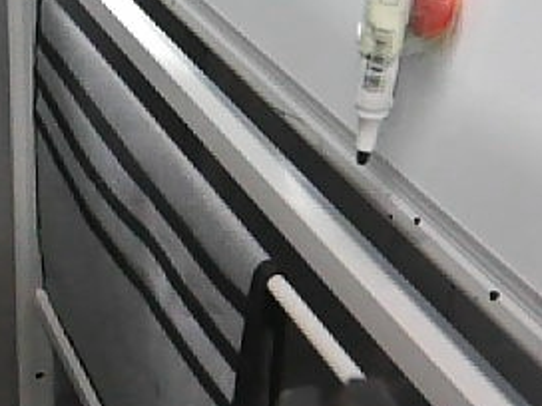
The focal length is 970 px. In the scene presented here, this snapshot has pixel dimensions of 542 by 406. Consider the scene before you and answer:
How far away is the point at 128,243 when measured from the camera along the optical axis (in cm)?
66.9

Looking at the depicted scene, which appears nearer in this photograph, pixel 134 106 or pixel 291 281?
pixel 291 281

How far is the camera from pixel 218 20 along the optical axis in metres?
0.504

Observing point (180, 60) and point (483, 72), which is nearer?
point (483, 72)

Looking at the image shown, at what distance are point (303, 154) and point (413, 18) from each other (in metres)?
0.122

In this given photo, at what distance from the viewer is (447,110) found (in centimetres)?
33.6

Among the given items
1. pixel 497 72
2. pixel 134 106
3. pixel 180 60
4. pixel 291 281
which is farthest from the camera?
pixel 134 106

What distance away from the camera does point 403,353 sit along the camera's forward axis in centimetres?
37.8

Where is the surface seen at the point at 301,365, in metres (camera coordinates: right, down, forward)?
(0.016, 0.082, 0.491)

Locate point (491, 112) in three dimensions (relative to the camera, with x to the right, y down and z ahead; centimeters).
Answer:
(7.2, -3.0, 31.4)

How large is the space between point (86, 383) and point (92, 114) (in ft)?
0.908

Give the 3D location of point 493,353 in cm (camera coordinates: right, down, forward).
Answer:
(7.7, 5.2, 33.3)

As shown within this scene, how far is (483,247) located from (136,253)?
1.197ft

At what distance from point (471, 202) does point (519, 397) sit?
0.068 m

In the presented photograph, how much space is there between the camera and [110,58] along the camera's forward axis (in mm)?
689

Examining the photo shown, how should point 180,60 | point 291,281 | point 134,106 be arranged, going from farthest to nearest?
point 134,106, point 180,60, point 291,281

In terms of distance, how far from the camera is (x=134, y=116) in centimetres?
64.0

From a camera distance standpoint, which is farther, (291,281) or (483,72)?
(291,281)

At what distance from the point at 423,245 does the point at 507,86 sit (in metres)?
0.076

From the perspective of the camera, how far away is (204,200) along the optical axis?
557 millimetres

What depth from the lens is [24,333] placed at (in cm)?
103.9

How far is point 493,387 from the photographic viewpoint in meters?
0.340

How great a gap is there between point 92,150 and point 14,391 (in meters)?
0.660
